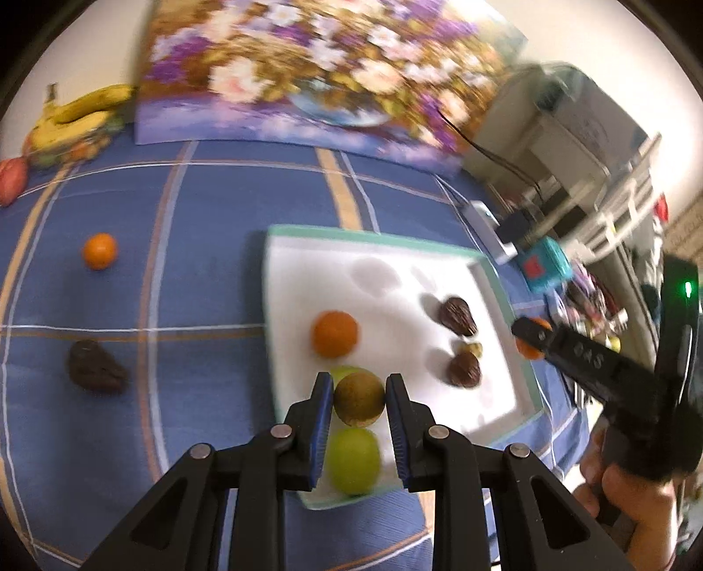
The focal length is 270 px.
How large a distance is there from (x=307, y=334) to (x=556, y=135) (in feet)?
2.224

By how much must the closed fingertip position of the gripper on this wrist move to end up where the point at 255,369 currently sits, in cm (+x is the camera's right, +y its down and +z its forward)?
(-7.6, 1.2, 6.3)

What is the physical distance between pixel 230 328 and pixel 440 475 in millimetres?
189

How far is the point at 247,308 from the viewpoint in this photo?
0.700ft

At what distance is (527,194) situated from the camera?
2.362 feet

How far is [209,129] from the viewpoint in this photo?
27.9cm

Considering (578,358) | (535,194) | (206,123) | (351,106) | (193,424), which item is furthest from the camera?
(535,194)

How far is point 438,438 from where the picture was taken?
0.069m

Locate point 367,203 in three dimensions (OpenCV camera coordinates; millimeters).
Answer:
(16, -136, 329)

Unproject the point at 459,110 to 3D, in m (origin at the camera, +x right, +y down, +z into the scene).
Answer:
(0.188, -0.358, 0.363)

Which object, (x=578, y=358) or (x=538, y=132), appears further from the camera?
(x=538, y=132)

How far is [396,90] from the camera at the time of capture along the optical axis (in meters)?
0.316

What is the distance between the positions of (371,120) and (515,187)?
1.912 feet

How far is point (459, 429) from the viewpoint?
0.766ft

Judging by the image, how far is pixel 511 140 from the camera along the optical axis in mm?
490

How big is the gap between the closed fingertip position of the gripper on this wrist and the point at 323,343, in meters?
0.073

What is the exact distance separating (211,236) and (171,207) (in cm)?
6.7

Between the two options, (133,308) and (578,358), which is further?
(133,308)

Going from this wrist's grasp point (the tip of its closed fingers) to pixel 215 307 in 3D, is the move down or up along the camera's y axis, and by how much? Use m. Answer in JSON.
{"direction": "up", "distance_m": 0.036}

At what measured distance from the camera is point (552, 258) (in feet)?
1.222

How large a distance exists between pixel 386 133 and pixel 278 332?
0.371 meters

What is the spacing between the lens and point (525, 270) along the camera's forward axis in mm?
428

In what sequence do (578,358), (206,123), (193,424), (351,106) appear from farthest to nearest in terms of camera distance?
(351,106) → (206,123) → (193,424) → (578,358)

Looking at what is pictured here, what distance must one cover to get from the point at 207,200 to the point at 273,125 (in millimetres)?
171

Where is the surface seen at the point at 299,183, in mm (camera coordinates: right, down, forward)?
(-69, -155, 305)

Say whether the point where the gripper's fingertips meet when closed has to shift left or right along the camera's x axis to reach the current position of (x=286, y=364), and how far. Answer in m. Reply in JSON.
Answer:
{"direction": "left", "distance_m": 0.054}
